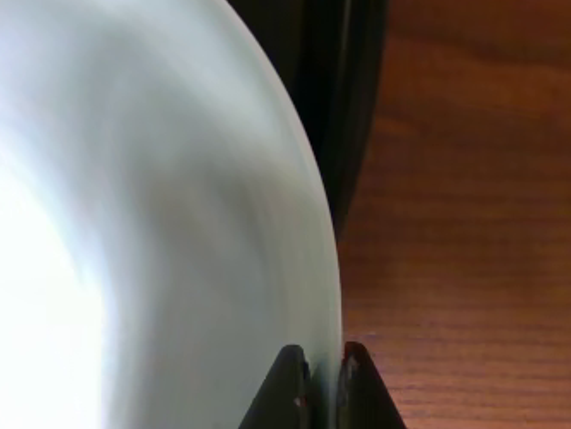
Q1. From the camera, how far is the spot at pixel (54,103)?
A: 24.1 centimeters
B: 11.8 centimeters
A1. B: 11.8 centimeters

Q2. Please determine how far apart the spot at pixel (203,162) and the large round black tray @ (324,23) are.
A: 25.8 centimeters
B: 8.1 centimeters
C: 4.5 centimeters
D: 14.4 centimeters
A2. C: 4.5 centimeters

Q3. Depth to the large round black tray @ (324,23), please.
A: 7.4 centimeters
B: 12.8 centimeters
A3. B: 12.8 centimeters

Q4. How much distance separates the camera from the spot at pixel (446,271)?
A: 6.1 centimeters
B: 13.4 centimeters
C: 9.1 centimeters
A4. B: 13.4 centimeters

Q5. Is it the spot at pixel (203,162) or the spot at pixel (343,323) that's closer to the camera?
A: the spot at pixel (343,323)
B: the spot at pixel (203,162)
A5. B: the spot at pixel (203,162)

